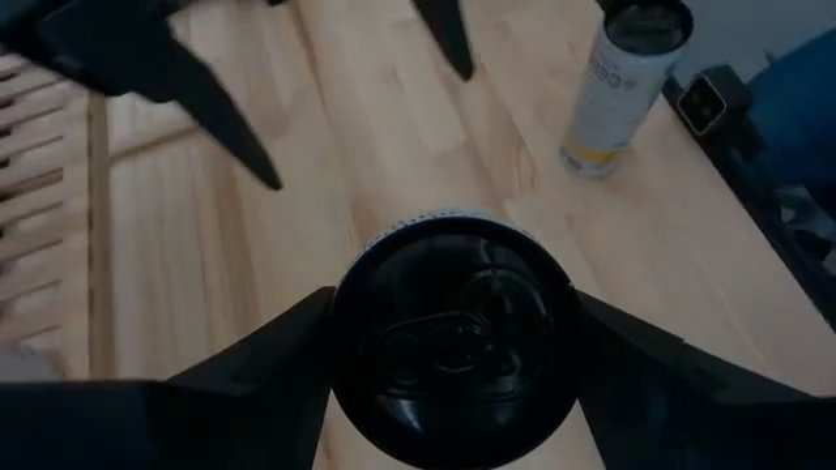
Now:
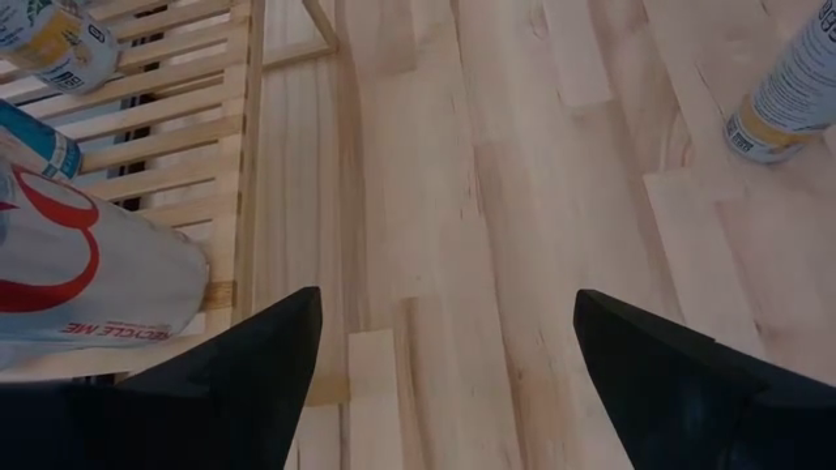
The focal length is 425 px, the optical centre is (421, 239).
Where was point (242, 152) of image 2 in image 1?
[90, 246]
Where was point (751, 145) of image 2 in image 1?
[581, 165]
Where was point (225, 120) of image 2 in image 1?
[69, 218]
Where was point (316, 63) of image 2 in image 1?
[187, 138]
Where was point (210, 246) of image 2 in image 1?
[61, 351]
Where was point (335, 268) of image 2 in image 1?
[228, 341]
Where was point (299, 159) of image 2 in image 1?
[178, 237]
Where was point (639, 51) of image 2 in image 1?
[482, 95]
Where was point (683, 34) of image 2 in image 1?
[515, 77]
